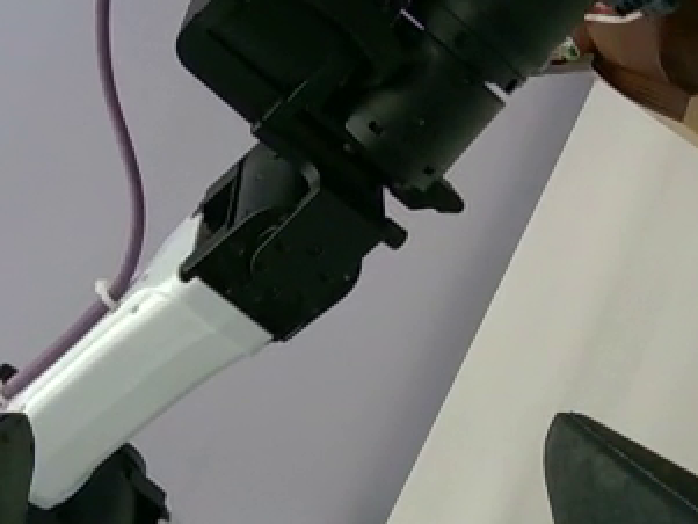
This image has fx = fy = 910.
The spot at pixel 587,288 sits 85.3 cm from the camera.
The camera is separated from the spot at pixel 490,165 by 103.7 cm.
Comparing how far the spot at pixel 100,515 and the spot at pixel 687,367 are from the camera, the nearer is the spot at pixel 100,515.
